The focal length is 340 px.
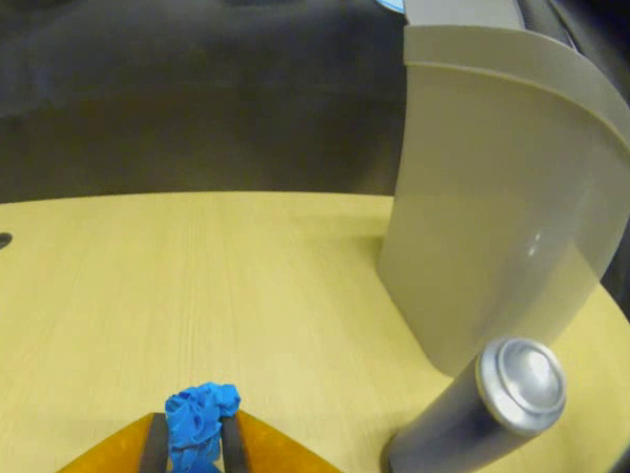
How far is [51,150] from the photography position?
359mm

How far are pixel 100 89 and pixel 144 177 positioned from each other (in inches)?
6.39

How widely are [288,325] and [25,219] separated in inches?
16.54

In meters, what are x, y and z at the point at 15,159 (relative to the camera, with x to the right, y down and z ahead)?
(-0.421, -0.150, 0.337)

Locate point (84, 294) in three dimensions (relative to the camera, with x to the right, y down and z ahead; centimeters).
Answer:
(-21.9, 6.3, 26.3)

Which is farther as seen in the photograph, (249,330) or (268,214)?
(268,214)

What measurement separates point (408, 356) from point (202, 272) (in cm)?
22.6

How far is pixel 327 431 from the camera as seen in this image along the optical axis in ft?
0.656

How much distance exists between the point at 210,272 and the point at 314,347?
141mm

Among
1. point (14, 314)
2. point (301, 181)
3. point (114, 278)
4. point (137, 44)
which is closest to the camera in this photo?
point (14, 314)

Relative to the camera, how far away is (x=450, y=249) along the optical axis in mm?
262

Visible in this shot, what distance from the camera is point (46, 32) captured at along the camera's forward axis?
26.9 centimetres

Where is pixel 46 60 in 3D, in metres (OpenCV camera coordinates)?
(-0.322, -0.295, 0.290)

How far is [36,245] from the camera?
1.020 feet

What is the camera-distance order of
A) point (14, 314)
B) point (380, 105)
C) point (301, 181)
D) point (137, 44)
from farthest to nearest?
point (301, 181)
point (380, 105)
point (137, 44)
point (14, 314)

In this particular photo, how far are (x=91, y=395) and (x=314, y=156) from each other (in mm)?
459

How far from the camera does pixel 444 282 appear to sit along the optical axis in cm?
27.0

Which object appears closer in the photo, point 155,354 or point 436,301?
point 155,354

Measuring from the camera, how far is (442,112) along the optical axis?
24.5 centimetres

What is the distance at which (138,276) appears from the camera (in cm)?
30.3

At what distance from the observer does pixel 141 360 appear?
0.711ft

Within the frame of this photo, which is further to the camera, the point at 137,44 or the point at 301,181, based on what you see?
the point at 301,181

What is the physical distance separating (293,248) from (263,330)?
0.479 ft
